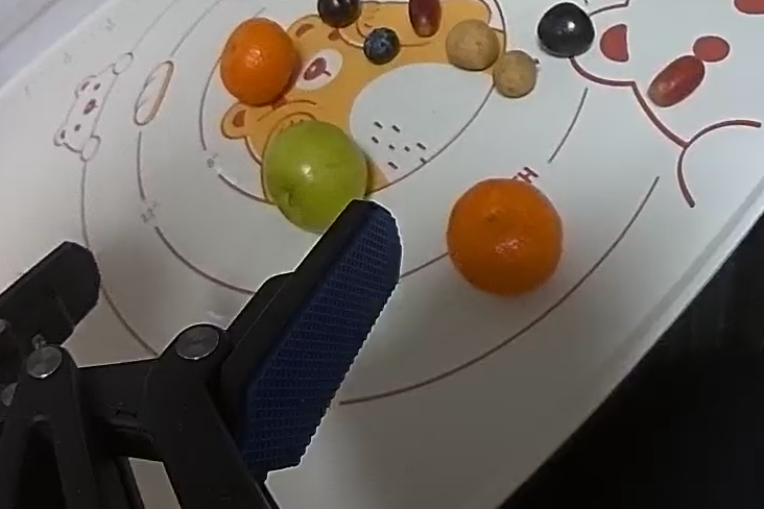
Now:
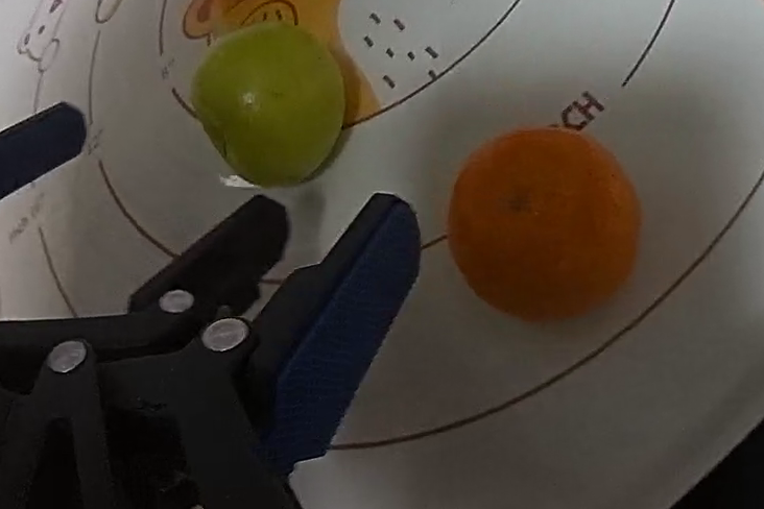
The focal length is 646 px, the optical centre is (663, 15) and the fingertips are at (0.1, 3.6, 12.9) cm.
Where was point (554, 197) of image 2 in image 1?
[512, 213]
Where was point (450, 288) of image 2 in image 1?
[445, 274]
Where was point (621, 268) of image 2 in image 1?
[553, 261]
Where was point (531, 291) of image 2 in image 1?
[499, 273]
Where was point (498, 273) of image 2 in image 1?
[479, 260]
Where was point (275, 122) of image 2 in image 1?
[326, 185]
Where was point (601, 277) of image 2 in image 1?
[541, 266]
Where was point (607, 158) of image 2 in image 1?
[543, 196]
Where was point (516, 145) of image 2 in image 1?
[488, 187]
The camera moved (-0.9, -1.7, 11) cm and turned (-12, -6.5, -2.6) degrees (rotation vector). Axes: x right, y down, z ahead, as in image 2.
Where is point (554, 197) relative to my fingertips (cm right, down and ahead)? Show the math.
Match in image 1: (512, 213)
Lens distortion: small
With the camera's turn undone = (512, 213) rotated by (12, 6.5, 2.6) degrees = (587, 65)
Shift in y = 65 - 197 = -132 px
Pixels from centre = 65 - 15 = 50 px
Depth = (focal length × move down - pixels from centre × move ahead) / shift = (646 × (-1.7) - 50 × 11) / (-132) = (-1098.2 - 550) / (-132) = -1648.2 / (-132) = 12.5 cm
Right of the camera ≈ -2.2 cm
Down from the camera ≈ 3.7 cm
From the fingertips = (right, down, depth) - fingertips = (-2.2, 3.7, 12.5) - (0.1, 3.6, 12.9) = (-2.3, 0.1, -0.4) cm
Between the fingers? maybe
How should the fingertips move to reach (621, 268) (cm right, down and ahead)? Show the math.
Match in image 1: (553, 261)
Lens distortion: large, but it has little effect on this depth
With the camera's turn undone = (553, 261) rotated by (12, 6.5, 2.6) degrees = (624, 110)
Shift in y = 110 - 268 = -158 px
Pixels from centre = 110 - 15 = 95 px
Depth = (focal length × move down - pixels from centre × move ahead) / shift = (646 × (-1.7) - 95 × 11) / (-158) = (-1098.2 - 1045) / (-158) = -2143.2 / (-158) = 13.6 cm
Right of the camera ≈ -0.9 cm
Down from the camera ≈ 5.6 cm
From the fingertips = (right, down, depth) - fingertips = (-0.9, 5.6, 13.6) - (0.1, 3.6, 12.9) = (-1.0, 2.0, 0.7) cm
Between the fingers? no
